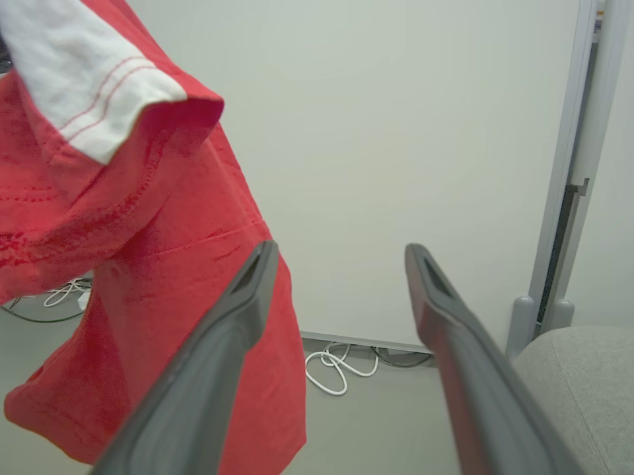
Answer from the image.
Which of the surface at x=193, y=425 and the surface at x=331, y=63 is the camera farther from? Tell me briefly.
=> Probably the surface at x=331, y=63.
Could you estimate how far the surface at x=561, y=238 is from the camera? Tell me briefly.
=> The depth is 24.2 inches.
How far does the surface at x=407, y=24 lie from the point of view of this shot? Tell me briefly.
=> The depth is 22.2 inches.
What's the depth of the surface at x=348, y=210 in this frame? Tell me briefly.
=> Around 28.3 inches.
Work out how far the surface at x=378, y=332 is from the camera's viewpoint. Tell me briefly.
=> Roughly 31.7 inches.
What distance is the surface at x=222, y=369 from the camera at? Tell me briefly.
=> Maybe 2.7 inches.
